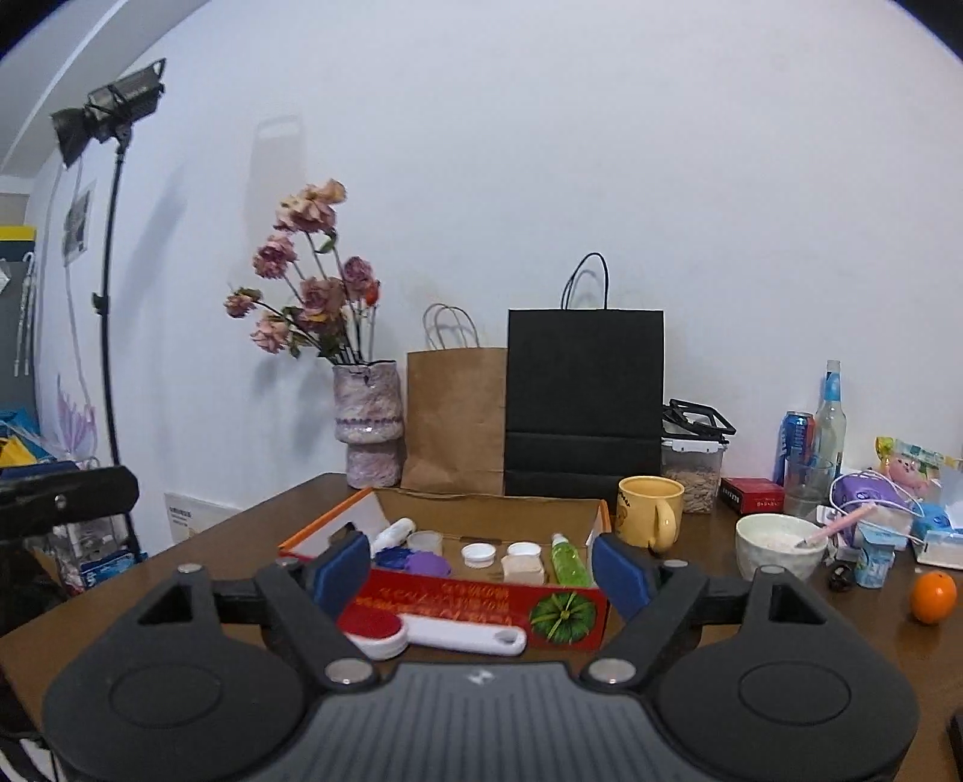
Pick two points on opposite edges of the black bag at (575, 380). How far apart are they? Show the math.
True span ≈ 25.2 cm
Edges: (506, 379), (662, 383)
Apparent span = √((662 − 506)² + (383 − 379)²) = 156 px
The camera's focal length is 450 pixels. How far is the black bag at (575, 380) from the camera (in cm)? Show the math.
Distance from the camera = focal length × true span ÷ apparent span = 450 × 25.2 ÷ 156 = 72.7 cm
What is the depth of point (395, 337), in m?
0.887
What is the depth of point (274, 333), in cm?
72.6
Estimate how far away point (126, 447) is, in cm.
127.9
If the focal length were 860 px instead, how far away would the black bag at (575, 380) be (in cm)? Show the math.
Distance from the camera = focal length × true span ÷ apparent span = 860 × 25.2 ÷ 156 = 138.9 cm
